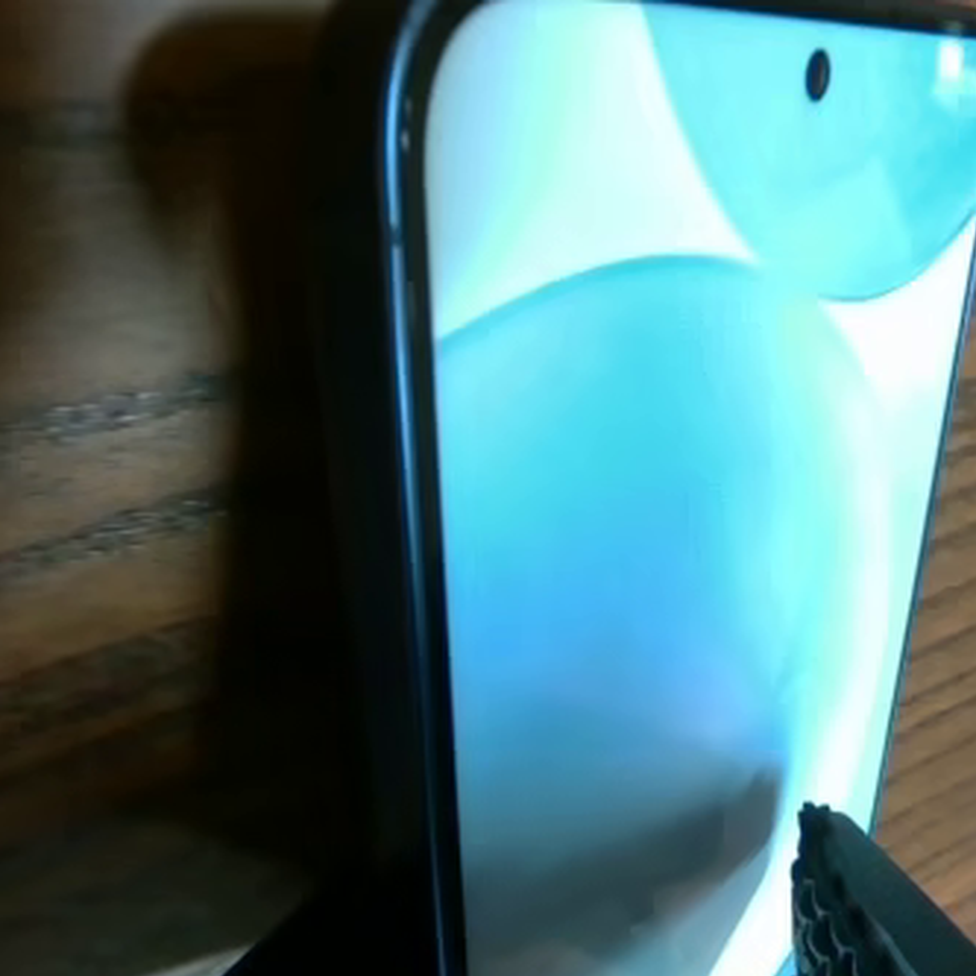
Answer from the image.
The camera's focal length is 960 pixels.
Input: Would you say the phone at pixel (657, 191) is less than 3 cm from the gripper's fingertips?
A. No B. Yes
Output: A
